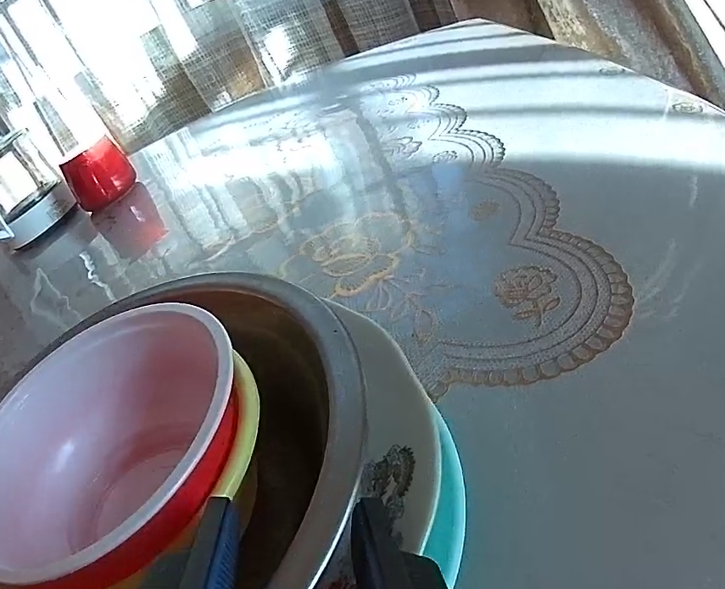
How far apart are pixel (47, 535) and pixel (523, 320) in real space, point to point in centimetres? Round it.
That's roughly 21cm.
Which is closest to the camera between pixel (225, 75) and pixel (47, 535)?
Going with pixel (47, 535).
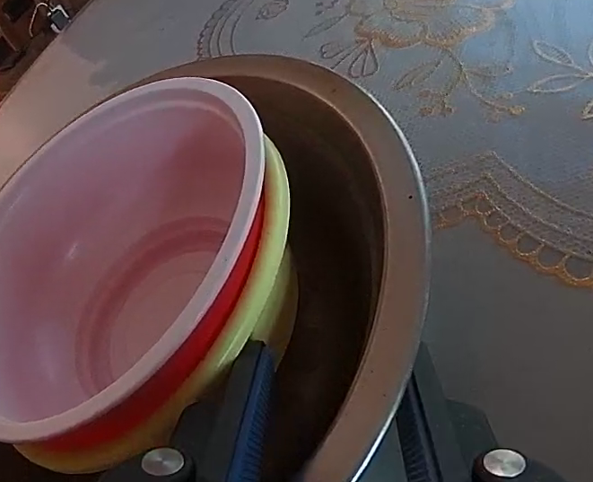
How far apart are pixel (230, 370) and pixel (250, 340) in real space, point to point in centimetres? Round it.
That's roughly 1cm.
Which is closest to the camera between pixel (372, 161) and pixel (388, 288)?
Going with pixel (388, 288).
